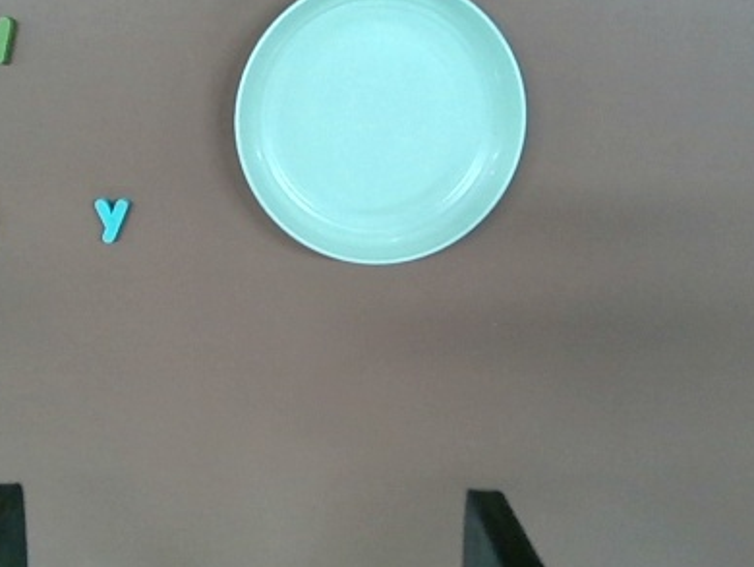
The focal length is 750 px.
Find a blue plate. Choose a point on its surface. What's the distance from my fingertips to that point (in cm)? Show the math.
Where the fingertips would meet: at (251, 505), depth: about 16.4 cm
Blue plate: at (379, 103), depth: about 52.9 cm
Forward = object depth - fingertip depth = 52.9 - 16.4 = 36.5 cm
Right of the fingertips: about 6.7 cm
Down from the fingertips: about -15.1 cm
Straight-line distance = sqrt(forward^2 + right^2 + down^2) = sqrt(36.5^2 + 6.7^2 + (-15.1)^2) = 40.1 cm
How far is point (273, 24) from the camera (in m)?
0.517
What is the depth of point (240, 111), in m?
0.508
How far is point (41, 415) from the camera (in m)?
0.599
